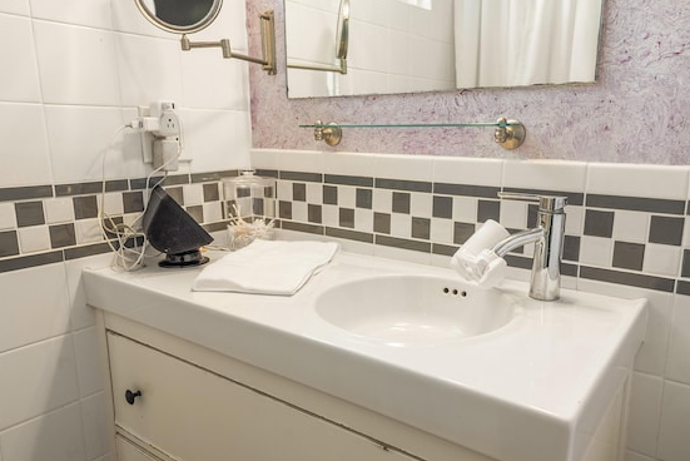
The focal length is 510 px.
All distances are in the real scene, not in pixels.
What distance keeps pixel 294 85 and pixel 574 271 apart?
0.80 metres

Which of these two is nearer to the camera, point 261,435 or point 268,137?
point 261,435

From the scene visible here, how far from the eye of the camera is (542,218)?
841 millimetres

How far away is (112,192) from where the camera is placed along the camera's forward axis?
1.15m

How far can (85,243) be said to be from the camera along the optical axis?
3.65ft

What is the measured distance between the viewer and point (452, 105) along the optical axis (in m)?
1.02

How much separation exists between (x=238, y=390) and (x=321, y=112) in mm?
695

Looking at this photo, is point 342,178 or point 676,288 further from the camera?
point 342,178

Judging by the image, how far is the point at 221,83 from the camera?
1.33 metres

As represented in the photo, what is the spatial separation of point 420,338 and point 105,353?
71cm

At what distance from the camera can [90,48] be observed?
42.4 inches

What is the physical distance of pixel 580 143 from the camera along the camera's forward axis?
88cm

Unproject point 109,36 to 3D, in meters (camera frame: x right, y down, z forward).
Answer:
(-0.50, -0.41, 1.11)

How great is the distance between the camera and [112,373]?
3.78ft

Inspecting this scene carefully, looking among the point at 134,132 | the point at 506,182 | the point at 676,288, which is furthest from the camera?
the point at 134,132

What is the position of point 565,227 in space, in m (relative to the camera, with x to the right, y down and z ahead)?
(0.40, -0.01, 0.90)

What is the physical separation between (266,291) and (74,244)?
0.47 metres

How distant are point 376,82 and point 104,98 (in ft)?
1.93

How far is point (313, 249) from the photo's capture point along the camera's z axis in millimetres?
1154

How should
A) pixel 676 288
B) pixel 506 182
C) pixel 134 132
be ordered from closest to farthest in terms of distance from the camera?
pixel 676 288, pixel 506 182, pixel 134 132

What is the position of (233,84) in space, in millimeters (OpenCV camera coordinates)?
(-293, -385, 1359)

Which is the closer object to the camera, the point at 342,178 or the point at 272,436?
the point at 272,436

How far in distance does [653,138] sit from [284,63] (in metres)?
0.86
